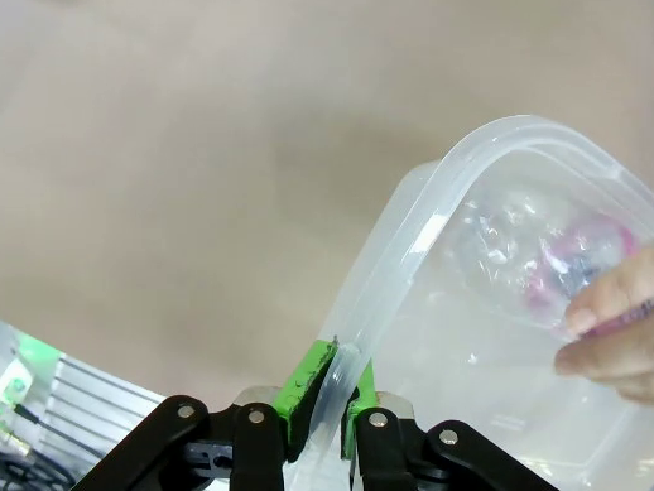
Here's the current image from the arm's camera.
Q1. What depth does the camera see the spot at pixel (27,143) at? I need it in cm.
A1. 28.4

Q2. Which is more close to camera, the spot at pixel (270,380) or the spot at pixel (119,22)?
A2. spot at pixel (119,22)

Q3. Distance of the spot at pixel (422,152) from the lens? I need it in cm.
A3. 33.9

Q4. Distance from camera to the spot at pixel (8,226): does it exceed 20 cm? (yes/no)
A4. yes

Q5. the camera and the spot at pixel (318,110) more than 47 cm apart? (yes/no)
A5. no

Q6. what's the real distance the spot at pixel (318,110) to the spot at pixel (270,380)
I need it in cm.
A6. 22.0

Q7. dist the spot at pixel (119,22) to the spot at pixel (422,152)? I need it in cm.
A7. 24.4

